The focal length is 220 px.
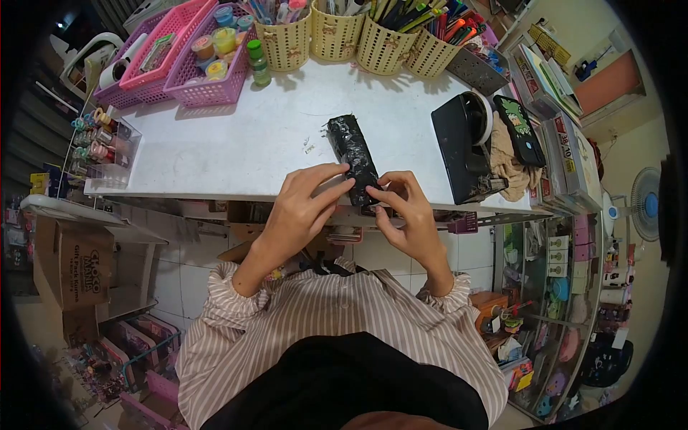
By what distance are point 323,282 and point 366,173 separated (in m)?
0.240

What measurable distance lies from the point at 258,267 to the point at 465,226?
810 millimetres

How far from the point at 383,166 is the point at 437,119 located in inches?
5.06

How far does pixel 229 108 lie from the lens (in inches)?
11.23

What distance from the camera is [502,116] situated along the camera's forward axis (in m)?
0.309

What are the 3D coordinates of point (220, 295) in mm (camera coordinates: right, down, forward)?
(-184, 132, 287)

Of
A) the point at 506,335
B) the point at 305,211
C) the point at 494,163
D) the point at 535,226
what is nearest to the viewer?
the point at 305,211

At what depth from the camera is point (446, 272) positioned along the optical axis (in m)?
0.301

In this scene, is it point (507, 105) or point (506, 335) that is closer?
point (507, 105)

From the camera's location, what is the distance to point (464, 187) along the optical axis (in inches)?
11.00

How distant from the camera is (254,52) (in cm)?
22.5

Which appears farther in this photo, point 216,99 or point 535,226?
point 535,226

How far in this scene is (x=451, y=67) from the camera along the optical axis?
33.8cm

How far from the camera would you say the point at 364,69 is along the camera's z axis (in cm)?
32.2

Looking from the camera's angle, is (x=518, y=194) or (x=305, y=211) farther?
(x=518, y=194)

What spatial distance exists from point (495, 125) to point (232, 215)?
0.639 meters

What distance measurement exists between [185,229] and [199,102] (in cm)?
63.9

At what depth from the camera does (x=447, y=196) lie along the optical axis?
0.994 feet

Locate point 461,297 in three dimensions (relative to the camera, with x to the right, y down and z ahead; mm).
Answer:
(207, 148, 312)

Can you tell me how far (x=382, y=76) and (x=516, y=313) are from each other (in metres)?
1.425

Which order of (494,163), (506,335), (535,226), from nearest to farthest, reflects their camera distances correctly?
(494,163)
(506,335)
(535,226)

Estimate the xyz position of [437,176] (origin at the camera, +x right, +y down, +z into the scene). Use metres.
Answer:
(0.148, -0.050, 0.307)

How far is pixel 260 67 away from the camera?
0.828 ft
